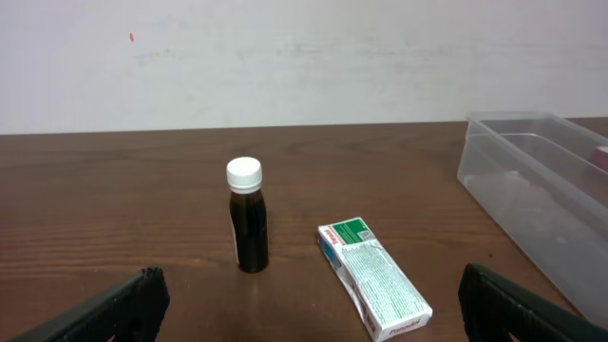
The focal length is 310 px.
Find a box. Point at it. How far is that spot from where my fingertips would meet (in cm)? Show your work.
Where the fingertips would meet: pixel (303, 280), depth ≈ 9.5 cm
Box: pixel (395, 312), depth ≈ 24.0 cm
Ahead = object depth - fingertip depth = 24.0 - 9.5 = 14.5 cm
Right of the fingertips ≈ 7.1 cm
Down from the fingertips ≈ 7.6 cm
Straight-line distance = sqrt(ahead^2 + right^2 + down^2) = sqrt(14.5^2 + 7.1^2 + 7.6^2) = 17.8 cm
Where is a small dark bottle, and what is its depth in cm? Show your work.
Position in the image: (243, 169)
Edge pixels: (231, 216), (265, 213)
Size in the image = sqrt((265 - 231)^2 + (216 - 213)^2) = 34 px
Physical size ≈ 3.0 cm
Depth = focal length * physical size / size in the image = 310 * 3.0 / 34 = 27.4 cm
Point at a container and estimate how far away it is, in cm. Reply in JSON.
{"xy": [533, 175], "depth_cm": 31.0}
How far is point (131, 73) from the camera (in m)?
0.536
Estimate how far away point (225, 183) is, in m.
0.441
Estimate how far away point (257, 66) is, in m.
0.552
